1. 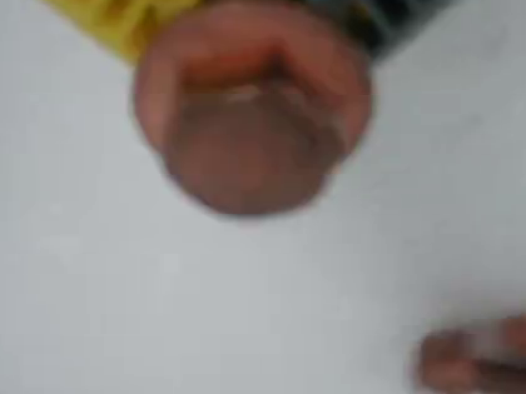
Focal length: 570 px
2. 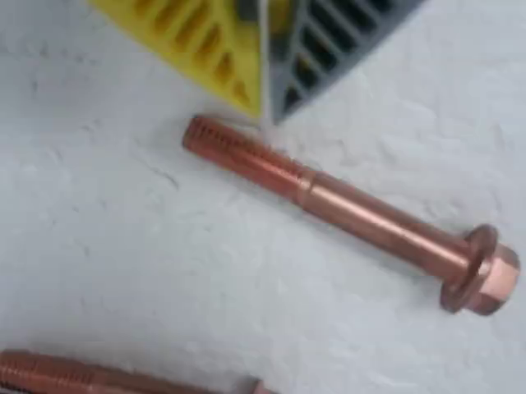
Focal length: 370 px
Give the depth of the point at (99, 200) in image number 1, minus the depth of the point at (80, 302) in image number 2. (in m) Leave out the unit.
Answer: 0.133
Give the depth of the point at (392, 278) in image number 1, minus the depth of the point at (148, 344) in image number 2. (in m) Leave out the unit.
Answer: 0.144
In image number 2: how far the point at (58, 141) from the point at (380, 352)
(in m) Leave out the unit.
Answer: 0.148
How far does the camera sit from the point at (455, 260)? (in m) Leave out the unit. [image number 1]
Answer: 0.286
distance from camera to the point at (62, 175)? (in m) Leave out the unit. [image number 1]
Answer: 0.274
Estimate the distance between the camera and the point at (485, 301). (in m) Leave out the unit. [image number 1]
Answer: 0.293
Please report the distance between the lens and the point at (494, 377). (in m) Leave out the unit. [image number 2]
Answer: 0.146
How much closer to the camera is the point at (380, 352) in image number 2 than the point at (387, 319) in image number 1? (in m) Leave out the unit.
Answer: 0.152
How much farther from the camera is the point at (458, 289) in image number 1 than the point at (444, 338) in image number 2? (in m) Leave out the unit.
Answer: 0.144
